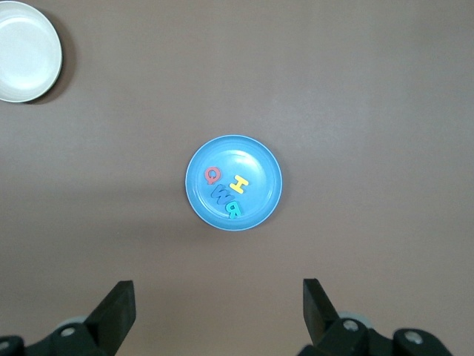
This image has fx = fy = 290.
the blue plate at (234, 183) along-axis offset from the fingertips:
44.3 cm
